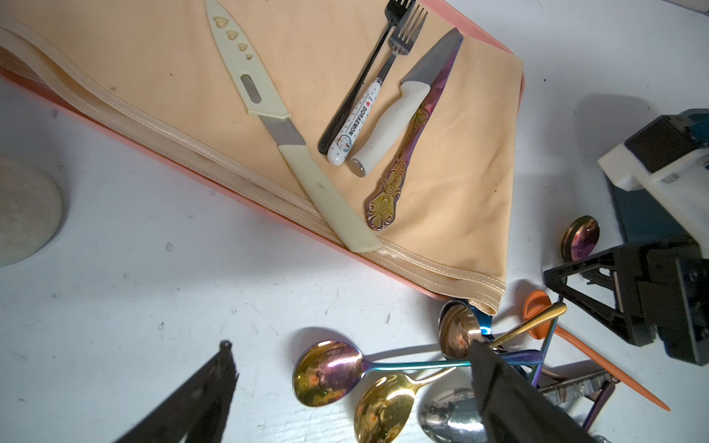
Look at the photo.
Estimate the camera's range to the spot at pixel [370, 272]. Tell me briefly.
About 8.1 in from the camera.
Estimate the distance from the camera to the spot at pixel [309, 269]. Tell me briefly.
7.6 in from the camera.
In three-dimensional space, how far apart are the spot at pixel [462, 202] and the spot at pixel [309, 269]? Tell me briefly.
Close to 5.8 in.
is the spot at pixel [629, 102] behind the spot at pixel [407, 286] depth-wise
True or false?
True.
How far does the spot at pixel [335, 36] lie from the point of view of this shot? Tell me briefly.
The camera is 9.0 in from the spot at pixel [335, 36].
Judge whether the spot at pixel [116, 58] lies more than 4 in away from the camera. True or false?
True.
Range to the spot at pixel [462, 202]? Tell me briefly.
Close to 9.0 in.
